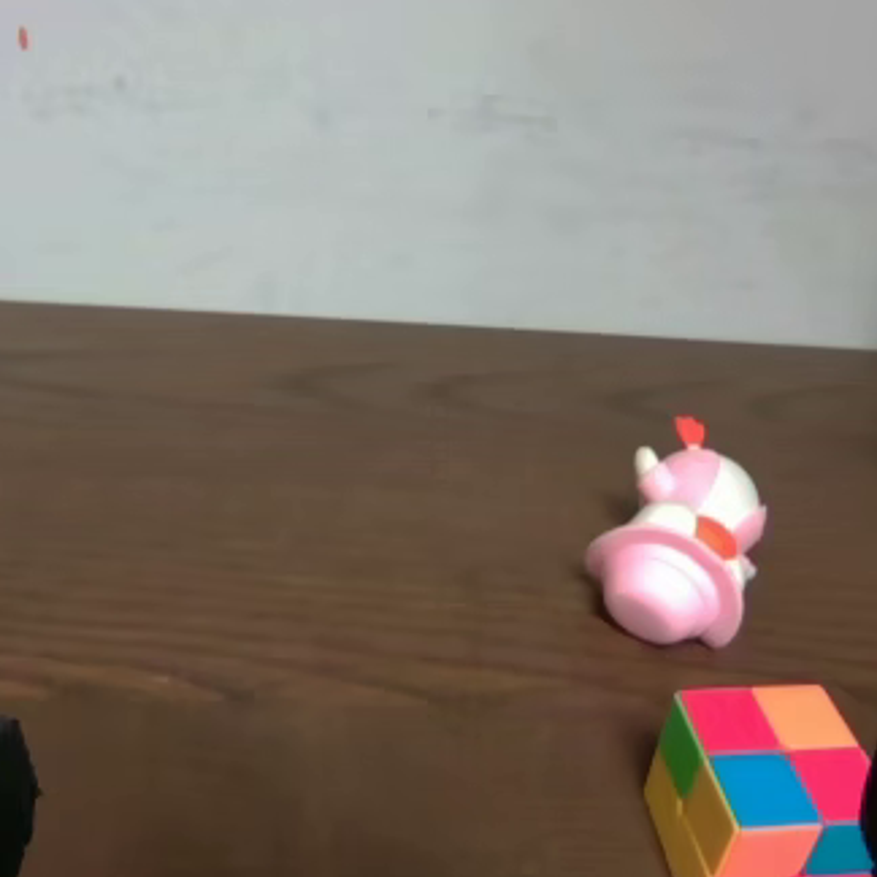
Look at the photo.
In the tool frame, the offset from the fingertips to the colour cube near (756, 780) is 9 cm to the right, 12 cm down and 11 cm forward.
